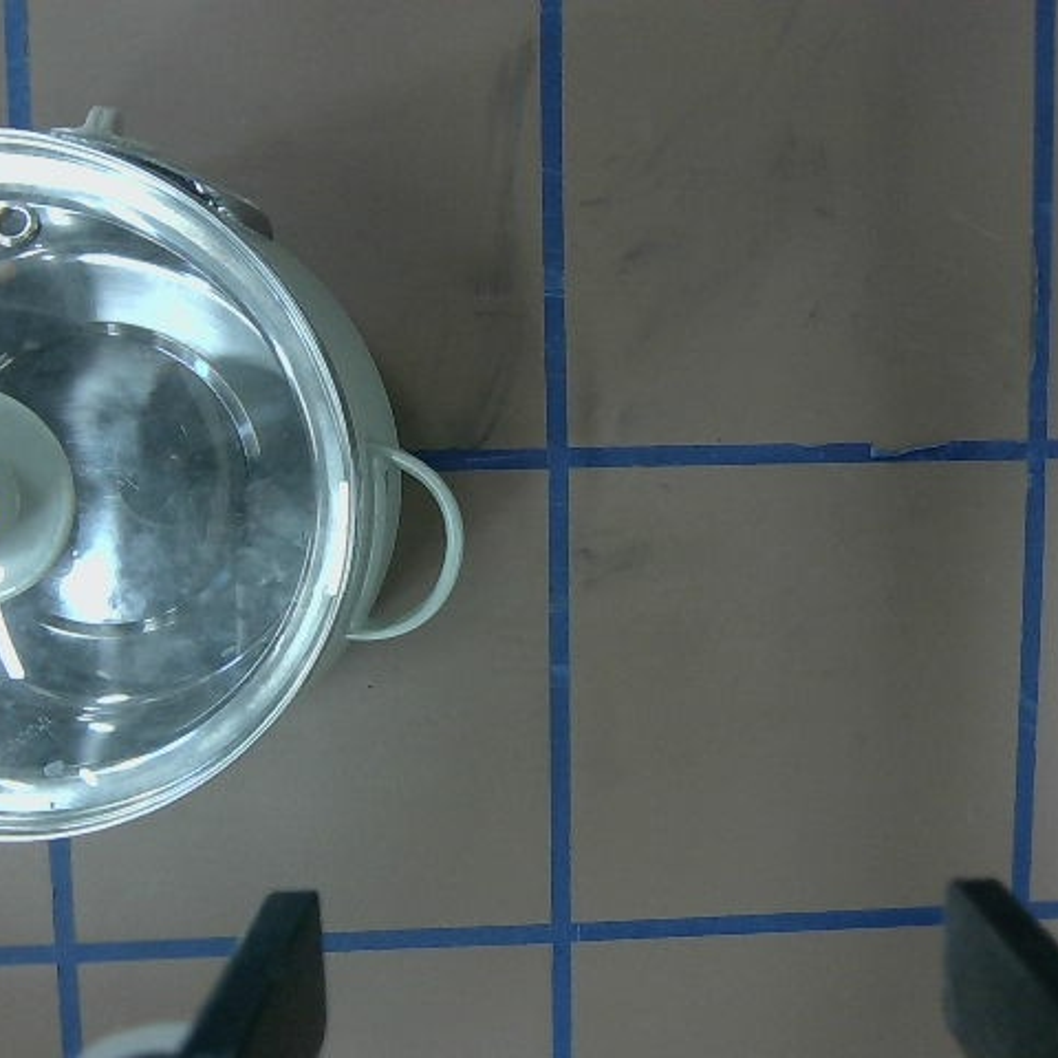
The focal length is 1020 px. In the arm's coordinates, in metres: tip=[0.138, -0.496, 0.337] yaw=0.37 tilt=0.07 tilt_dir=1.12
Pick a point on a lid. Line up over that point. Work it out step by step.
Lid: at (95, 474)
Where the gripper would land: (543, 616)
Gap right in the image ≈ -0.170 m
Gap up in the image ≈ 0.071 m
Image right, in the arm's axes = (cos(yaw), sin(yaw)) = (cos(0.37), sin(0.37)) = (0.932, 0.362)
Image up, in the arm's axes = (-sin(yaw), cos(yaw)) = (-0.362, 0.932)
Move = gap right × image right + gap up × image up = -0.170 × (0.932, 0.362) + 0.071 × (-0.362, 0.932) = (-0.184, 0.005) m
New position = tip + move = (0.138, -0.496) + (-0.184, 0.005) = (-0.046, -0.491) m
Distance to move = √((-0.184)² + 0.005²) = 0.184 m
Lined up already (within 0.02 m)? 0.184 ≥ 0.02, so no
